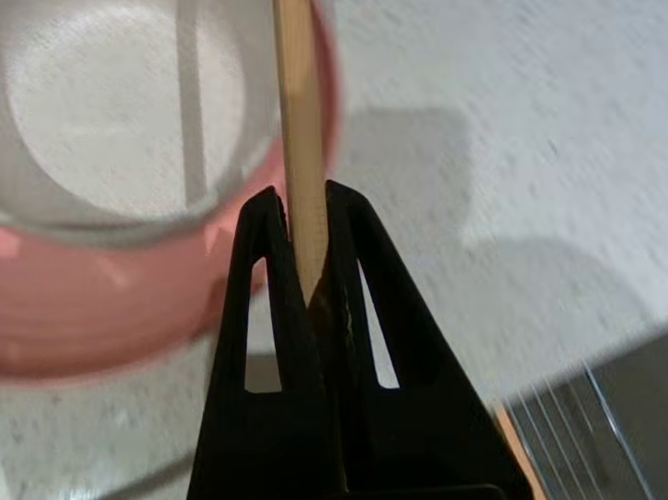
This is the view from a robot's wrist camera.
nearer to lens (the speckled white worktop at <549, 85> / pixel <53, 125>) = pixel <53, 125>
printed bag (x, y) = not visible
